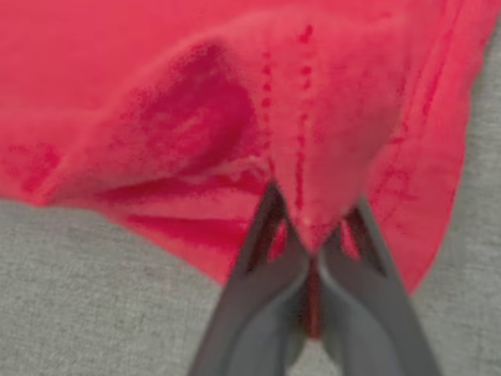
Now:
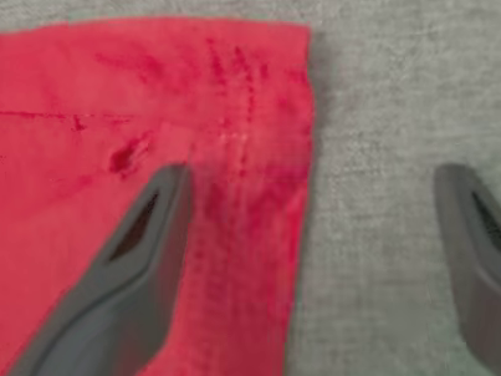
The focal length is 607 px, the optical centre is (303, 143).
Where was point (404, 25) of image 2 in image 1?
out of view
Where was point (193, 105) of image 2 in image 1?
out of view
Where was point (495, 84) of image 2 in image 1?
out of view
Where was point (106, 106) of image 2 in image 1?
out of view
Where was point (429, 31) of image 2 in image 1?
out of view
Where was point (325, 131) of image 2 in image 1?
out of view
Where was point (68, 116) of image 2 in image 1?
out of view
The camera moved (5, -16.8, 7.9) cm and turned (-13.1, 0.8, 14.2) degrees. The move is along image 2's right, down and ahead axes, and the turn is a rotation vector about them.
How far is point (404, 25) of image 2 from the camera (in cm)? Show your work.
In image 1: out of view, so can't triangulate
Depth by eye ≈ 11.2 cm
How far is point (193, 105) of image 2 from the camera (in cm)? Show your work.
In image 1: out of view, so can't triangulate
Depth by eye ≈ 11.7 cm
